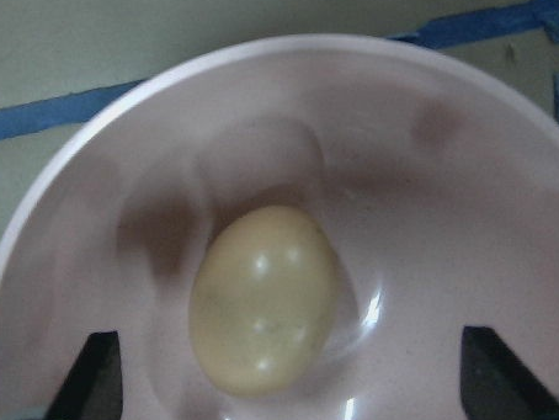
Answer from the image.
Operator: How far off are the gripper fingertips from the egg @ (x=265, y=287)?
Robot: About 0.7 in from the egg @ (x=265, y=287).
